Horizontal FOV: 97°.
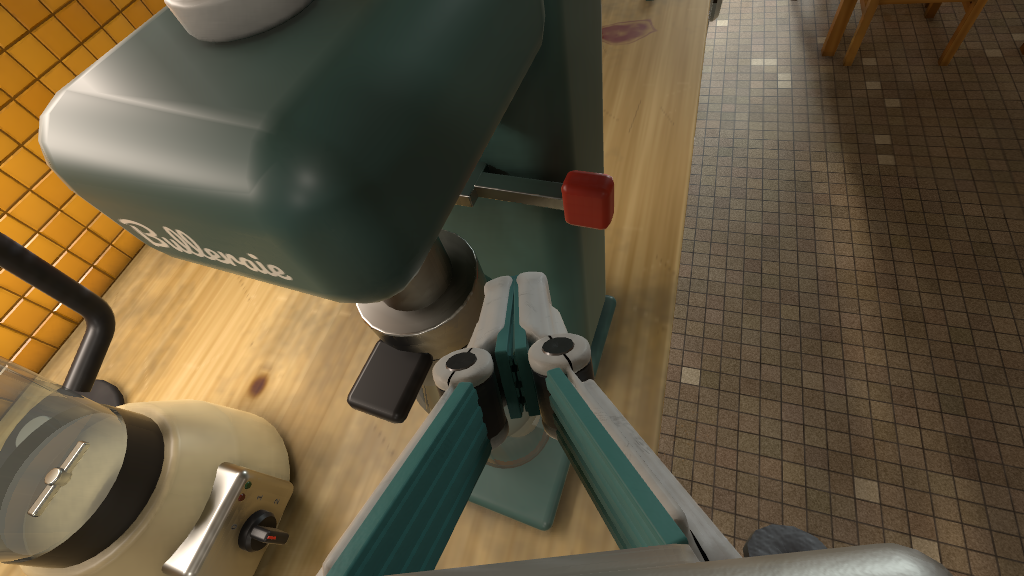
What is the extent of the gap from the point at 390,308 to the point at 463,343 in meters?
0.037

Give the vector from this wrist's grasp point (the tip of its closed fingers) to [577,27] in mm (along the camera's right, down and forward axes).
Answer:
(24, -119, 17)

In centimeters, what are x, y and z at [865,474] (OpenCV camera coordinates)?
(86.4, 45.6, 111.9)

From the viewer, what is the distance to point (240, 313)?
55.6 centimetres

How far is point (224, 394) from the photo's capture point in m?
0.498

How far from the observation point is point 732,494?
114.7cm

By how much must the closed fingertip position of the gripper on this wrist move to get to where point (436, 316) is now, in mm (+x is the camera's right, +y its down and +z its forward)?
(-36, 1, 25)

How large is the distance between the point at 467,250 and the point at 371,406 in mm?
81

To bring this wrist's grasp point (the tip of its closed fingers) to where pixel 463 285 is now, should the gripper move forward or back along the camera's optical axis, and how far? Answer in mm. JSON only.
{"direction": "forward", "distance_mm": 31}

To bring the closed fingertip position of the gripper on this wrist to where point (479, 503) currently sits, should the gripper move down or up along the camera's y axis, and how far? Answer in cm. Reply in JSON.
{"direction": "down", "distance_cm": 16.8}

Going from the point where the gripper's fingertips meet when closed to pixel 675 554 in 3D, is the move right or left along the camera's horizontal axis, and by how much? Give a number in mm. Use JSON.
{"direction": "right", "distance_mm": 16}

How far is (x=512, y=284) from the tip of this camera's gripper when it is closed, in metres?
0.013

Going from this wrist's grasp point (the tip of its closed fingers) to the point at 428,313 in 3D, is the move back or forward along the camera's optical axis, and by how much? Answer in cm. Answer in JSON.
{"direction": "forward", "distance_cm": 2.7}

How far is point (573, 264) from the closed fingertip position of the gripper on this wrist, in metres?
0.128

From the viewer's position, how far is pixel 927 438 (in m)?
1.136

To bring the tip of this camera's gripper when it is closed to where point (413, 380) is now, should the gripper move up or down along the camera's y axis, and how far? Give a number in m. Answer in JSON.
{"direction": "down", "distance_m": 0.029}

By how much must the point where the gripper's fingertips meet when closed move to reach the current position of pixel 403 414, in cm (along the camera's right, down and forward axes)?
(-5.0, 4.3, 2.5)

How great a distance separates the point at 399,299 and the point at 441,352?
35mm

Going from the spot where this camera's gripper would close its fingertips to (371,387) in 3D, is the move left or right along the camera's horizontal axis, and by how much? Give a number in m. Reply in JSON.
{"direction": "left", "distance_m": 0.065}

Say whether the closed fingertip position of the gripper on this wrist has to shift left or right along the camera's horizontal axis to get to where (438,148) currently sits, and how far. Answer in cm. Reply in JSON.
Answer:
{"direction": "left", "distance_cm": 2.1}
